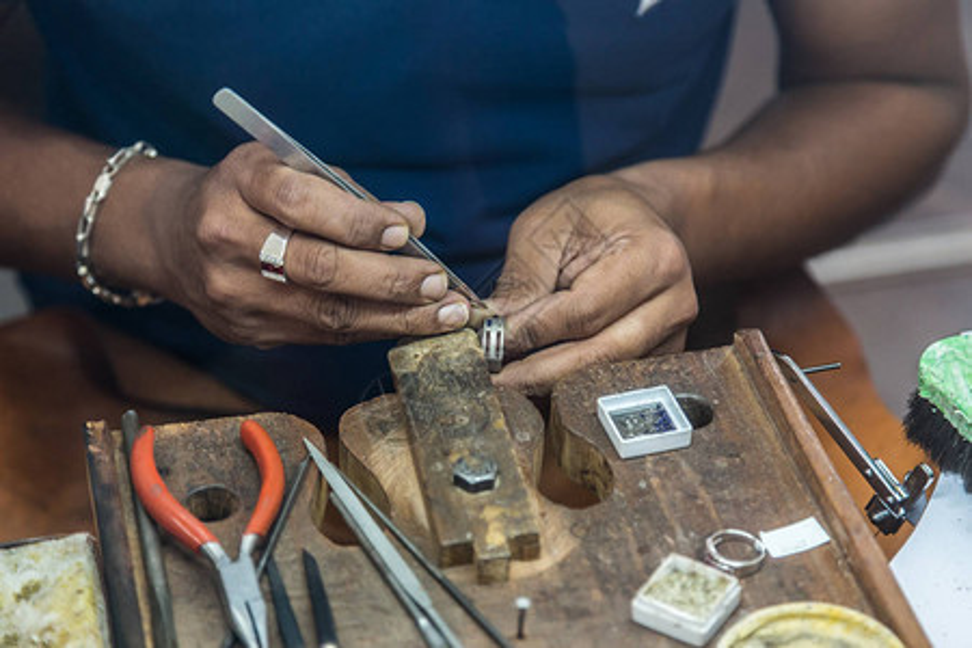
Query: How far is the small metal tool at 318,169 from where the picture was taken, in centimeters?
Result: 75.9
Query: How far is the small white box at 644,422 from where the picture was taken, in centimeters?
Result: 71.7
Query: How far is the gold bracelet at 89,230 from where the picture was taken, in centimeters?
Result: 90.2
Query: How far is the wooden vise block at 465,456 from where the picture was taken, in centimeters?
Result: 68.8
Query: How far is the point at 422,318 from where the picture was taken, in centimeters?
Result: 76.2
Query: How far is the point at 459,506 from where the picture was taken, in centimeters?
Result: 67.2
